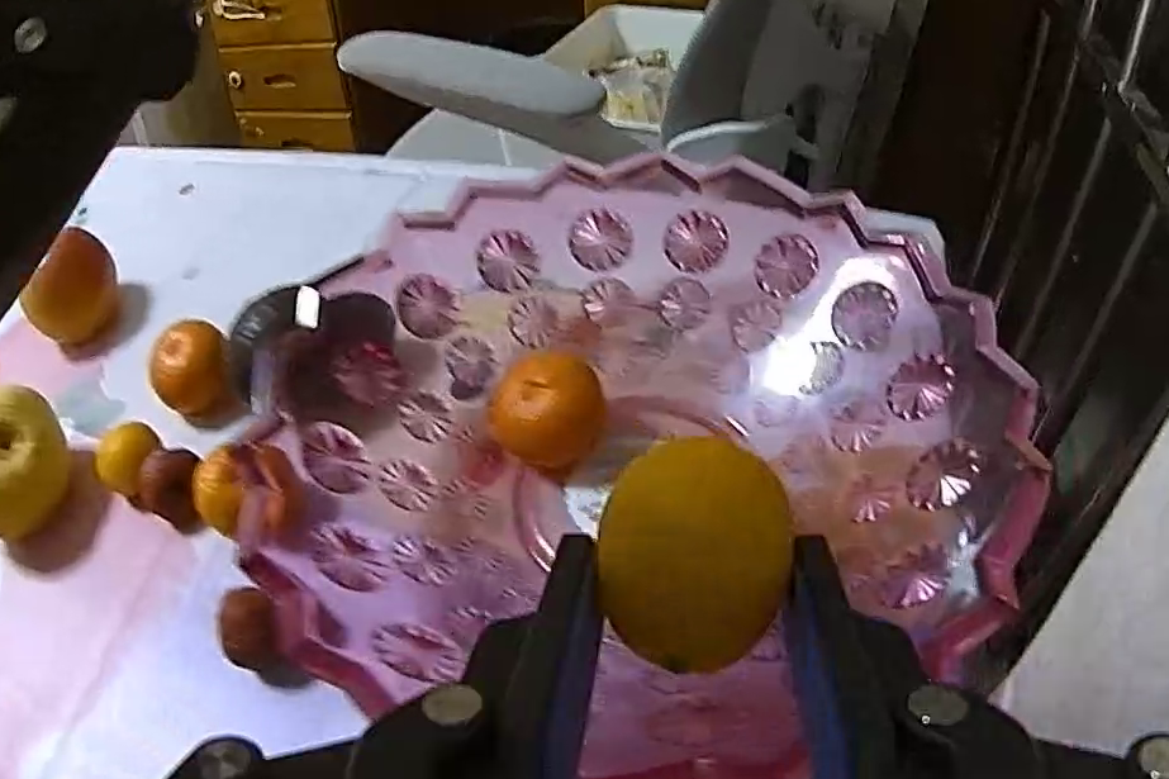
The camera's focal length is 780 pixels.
Prompt: Drawing a vertical divider line midway between the yellow fruit at <698, 521> and the yellow apple, which side of it is the yellow fruit at <698, 521> on, left or right?
Response: Right.

Prompt: In photo terms, if a rope tied to the yellow apple is pulled leftwards, does the yellow apple move toward the centre or away from the centre?
Response: Away from the centre.

Prompt: To touch the yellow fruit at <698, 521>, would the camera have to travel farther than the yellow apple is from it?
Response: No.

Prompt: If the camera were focused on the yellow apple, would switching to the yellow fruit at <698, 521> mean focusing nearer?
Response: Yes.

